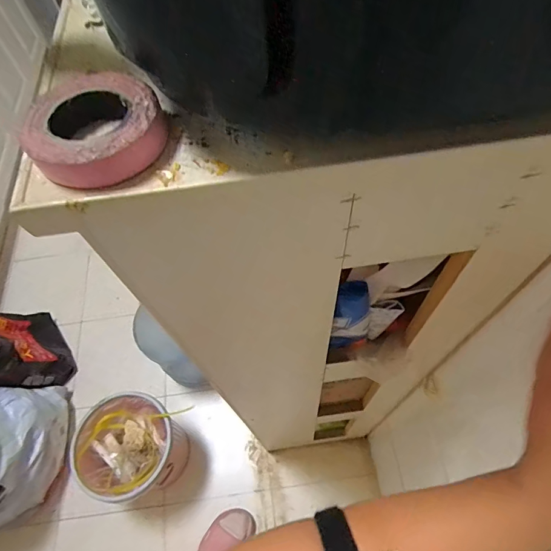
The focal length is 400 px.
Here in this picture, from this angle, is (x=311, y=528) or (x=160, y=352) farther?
(x=160, y=352)

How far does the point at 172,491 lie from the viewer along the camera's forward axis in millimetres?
1146

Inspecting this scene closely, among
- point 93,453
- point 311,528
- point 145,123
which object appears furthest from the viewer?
point 93,453

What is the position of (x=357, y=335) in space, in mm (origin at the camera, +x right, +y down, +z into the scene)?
(86, 63, 419)

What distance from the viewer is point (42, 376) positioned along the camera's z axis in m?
1.18

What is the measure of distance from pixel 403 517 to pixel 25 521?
1.18 m

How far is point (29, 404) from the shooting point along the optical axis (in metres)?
1.06

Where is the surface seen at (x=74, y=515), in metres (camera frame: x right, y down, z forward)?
(-0.538, 0.644, 1.066)

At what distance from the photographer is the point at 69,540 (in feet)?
3.45

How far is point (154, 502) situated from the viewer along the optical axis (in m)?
1.13

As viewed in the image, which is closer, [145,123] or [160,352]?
[145,123]

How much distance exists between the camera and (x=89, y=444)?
3.175 ft

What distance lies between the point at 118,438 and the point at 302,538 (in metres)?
0.91

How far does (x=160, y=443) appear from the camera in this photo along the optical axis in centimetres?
100.6

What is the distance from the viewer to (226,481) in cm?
130.7

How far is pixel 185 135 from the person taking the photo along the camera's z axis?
18.6 centimetres

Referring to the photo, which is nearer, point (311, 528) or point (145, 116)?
point (145, 116)

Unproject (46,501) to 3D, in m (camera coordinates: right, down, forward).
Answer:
(-0.629, 0.621, 1.095)

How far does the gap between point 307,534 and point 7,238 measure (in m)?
1.66

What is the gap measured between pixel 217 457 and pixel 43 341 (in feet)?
2.25

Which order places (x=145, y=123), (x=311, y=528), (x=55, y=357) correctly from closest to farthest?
1. (x=145, y=123)
2. (x=311, y=528)
3. (x=55, y=357)

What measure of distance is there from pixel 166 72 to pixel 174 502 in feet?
4.11

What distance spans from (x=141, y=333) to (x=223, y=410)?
39.6 centimetres
